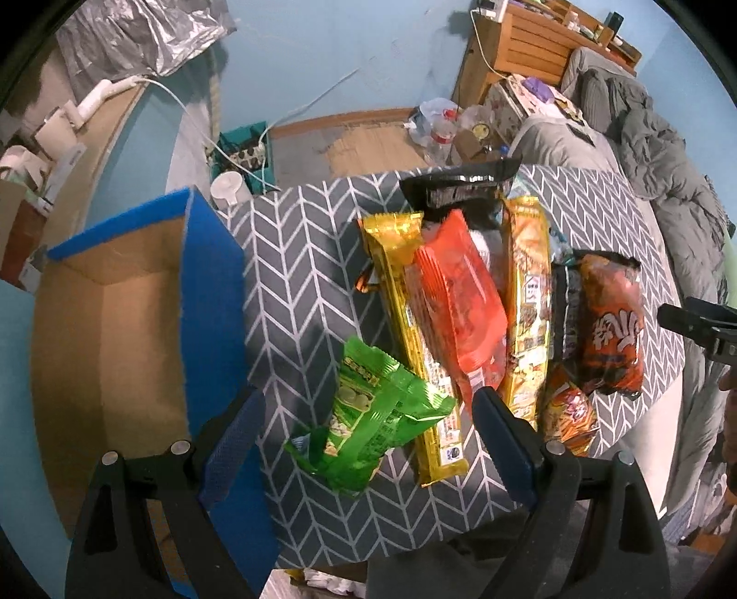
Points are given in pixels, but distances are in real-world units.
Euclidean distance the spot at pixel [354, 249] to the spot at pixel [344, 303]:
53 millimetres.
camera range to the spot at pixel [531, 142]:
744 millimetres.
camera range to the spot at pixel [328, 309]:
249 millimetres.
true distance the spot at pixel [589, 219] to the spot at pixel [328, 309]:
372 millimetres.
